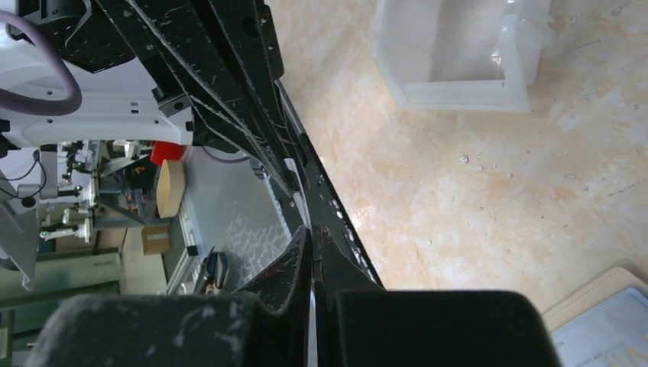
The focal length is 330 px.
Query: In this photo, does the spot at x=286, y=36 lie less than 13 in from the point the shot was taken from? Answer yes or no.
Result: No
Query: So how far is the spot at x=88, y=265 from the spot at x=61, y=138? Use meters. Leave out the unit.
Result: 5.383
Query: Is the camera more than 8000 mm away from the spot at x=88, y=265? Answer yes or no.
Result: No
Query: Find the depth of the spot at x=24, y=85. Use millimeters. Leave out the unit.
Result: 351
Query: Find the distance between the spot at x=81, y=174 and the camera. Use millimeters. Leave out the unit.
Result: 2632
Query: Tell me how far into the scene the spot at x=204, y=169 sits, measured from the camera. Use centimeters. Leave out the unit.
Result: 80.9
